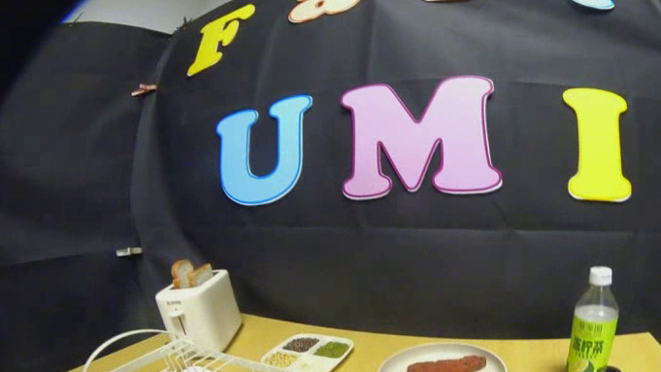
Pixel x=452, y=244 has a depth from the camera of 0.62 m.
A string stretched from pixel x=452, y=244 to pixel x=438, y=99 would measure 0.37 m.
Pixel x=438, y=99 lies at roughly 0.67 m from the camera.
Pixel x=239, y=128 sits 0.90 m from the camera.
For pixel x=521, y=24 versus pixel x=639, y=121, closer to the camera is pixel x=639, y=121.
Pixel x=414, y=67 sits 0.70 m from the camera.
